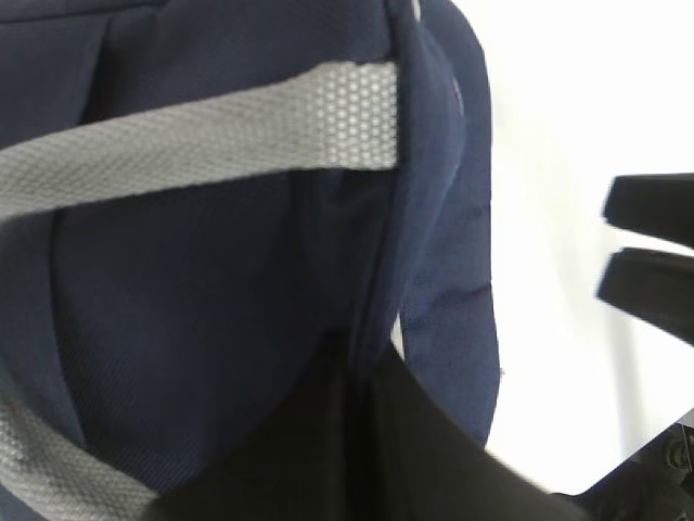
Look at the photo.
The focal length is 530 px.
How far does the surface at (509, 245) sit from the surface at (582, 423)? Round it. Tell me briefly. The distance is about 21 centimeters.
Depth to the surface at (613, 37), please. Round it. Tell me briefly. About 52 centimeters.
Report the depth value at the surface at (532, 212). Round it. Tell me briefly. The surface at (532, 212) sits about 47 centimeters away.
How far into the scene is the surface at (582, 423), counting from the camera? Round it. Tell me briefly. Around 53 centimeters.
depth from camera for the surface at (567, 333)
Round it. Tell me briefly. 51 centimeters, roughly.
